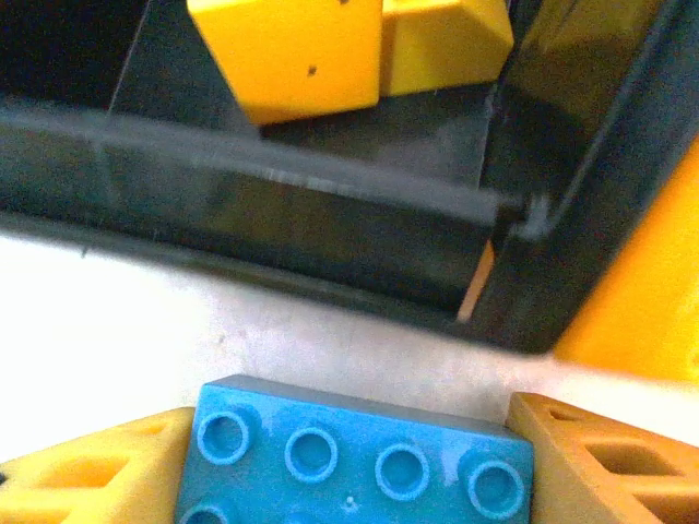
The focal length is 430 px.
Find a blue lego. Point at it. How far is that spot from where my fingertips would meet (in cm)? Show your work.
Where the fingertips would meet: pixel (351, 425), depth ≈ 9.3 cm
Blue lego: pixel (280, 453), depth ≈ 7.6 cm
Ahead = object depth - fingertip depth = 7.6 - 9.3 = -1.7 cm
Right of the fingertips ≈ -1.3 cm
Down from the fingertips ≈ -0.1 cm
Straight-line distance = √(ahead² + right² + down²) = √((-1.7)² + (-1.3)² + (-0.1)²) = 2.1 cm
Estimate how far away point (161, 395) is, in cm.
10.2
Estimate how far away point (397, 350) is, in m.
0.101
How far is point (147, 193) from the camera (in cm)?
6.8
